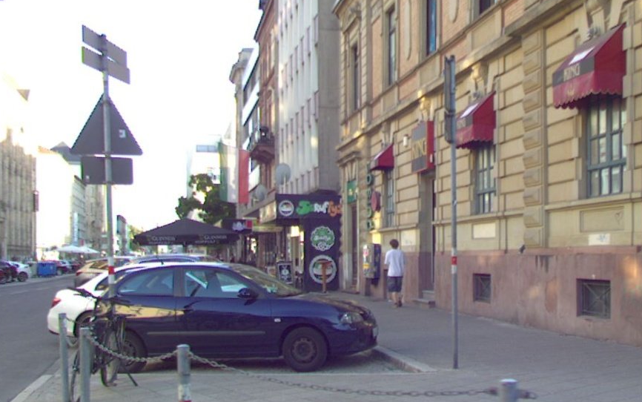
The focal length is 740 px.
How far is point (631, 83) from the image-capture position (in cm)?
1003

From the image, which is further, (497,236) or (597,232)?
(497,236)

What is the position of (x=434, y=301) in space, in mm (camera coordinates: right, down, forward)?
(2695, 2327, 17373)

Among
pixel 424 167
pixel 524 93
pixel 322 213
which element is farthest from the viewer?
pixel 322 213

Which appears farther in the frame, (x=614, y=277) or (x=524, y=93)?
(x=524, y=93)

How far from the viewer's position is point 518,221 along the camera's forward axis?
44.3 feet

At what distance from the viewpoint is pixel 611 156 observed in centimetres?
1068

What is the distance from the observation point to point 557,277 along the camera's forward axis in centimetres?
1167

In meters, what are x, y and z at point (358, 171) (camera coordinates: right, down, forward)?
(1.25, -0.90, 24.09)

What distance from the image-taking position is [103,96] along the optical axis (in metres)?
8.84

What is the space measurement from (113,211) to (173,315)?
5.24 feet

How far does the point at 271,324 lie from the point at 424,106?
33.2 ft

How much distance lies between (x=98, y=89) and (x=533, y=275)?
25.7 ft

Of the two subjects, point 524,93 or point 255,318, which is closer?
point 255,318

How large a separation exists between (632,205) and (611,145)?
1143mm

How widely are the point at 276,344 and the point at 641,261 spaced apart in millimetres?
4870

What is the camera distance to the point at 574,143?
11.4 metres

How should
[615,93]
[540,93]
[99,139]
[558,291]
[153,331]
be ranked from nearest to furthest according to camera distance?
[99,139] < [153,331] < [615,93] < [558,291] < [540,93]

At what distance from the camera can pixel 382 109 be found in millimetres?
22198

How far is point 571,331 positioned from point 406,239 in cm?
890

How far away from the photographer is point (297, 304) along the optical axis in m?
9.37

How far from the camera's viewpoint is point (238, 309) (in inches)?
369

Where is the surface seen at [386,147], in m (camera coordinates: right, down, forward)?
(1.91, -1.48, 21.41)
